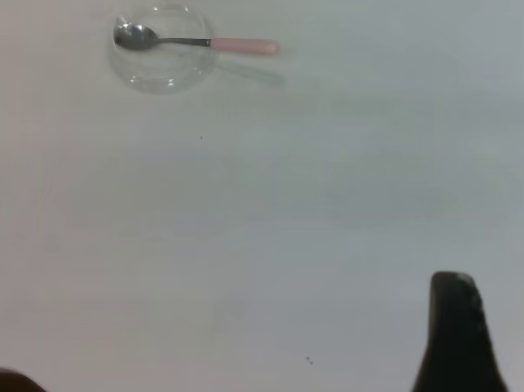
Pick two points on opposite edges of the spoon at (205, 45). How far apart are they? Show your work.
True size ≈ 13.2 cm
Opposite edges: (113, 33), (271, 54)
Apparent size = √((271 − 113)² + (54 − 33)²) = 159 px
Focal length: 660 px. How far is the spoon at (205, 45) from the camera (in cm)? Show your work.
Depth = focal length × true size / apparent size = 660 × 13.2 / 159 = 54.8 cm
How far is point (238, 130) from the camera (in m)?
0.516
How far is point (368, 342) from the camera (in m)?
0.446
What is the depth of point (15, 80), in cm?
52.5
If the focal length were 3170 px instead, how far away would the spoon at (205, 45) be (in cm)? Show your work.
Depth = focal length × true size / apparent size = 3170 × 13.2 / 159 = 263.2 cm
